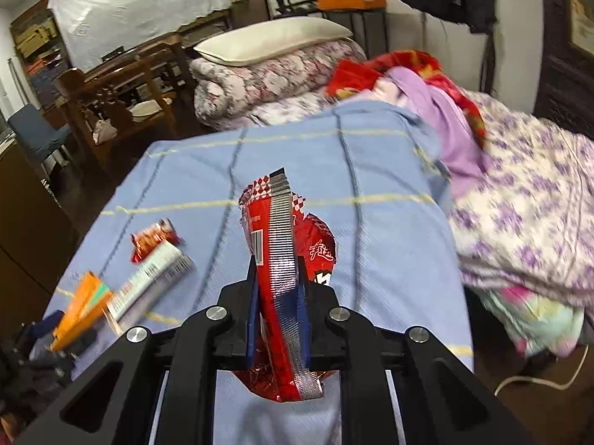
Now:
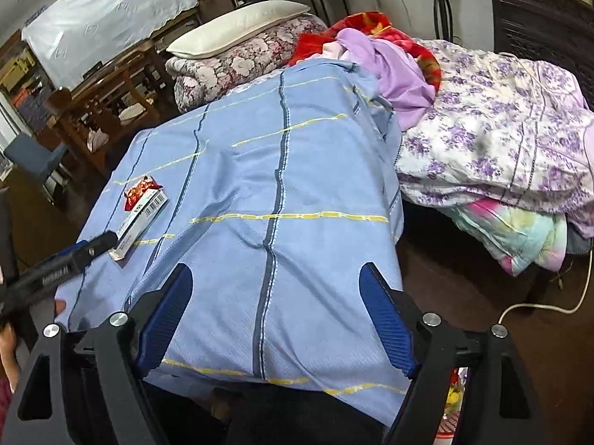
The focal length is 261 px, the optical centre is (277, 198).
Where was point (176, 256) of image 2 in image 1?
hidden
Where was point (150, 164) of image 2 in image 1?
[166, 196]
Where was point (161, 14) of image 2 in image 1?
[191, 9]
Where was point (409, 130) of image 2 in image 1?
[457, 200]
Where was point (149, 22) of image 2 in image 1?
[178, 16]
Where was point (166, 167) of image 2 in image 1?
[189, 208]
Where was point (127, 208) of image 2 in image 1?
[135, 259]
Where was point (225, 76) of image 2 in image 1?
[255, 91]
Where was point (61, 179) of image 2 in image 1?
[61, 159]
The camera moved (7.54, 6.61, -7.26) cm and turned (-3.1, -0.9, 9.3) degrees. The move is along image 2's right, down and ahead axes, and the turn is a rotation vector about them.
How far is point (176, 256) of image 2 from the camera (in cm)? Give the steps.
Match in image 1: hidden, so can't triangulate
Depth ≈ 25.3 cm
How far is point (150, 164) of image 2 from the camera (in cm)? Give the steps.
Match in image 1: (166, 196)
Lens distortion: too large to triangulate
Depth ≈ 43.8 cm
